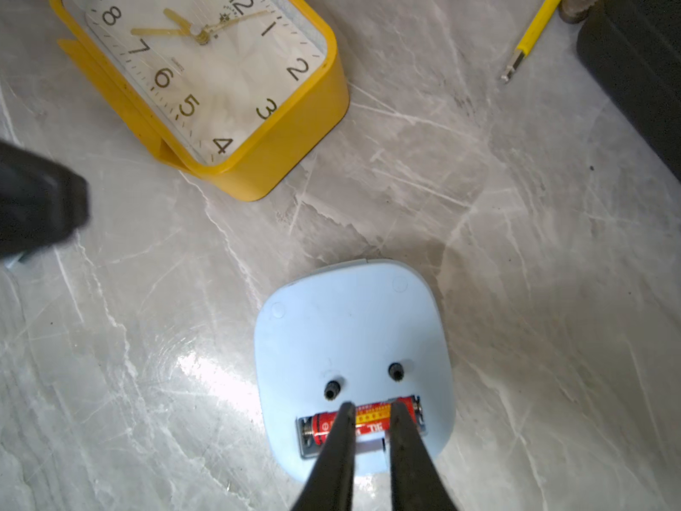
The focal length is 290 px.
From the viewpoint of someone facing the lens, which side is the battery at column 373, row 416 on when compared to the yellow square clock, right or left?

left

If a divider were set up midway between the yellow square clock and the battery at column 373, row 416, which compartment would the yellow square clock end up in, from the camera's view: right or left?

left

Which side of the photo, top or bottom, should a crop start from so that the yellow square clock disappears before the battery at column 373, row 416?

top

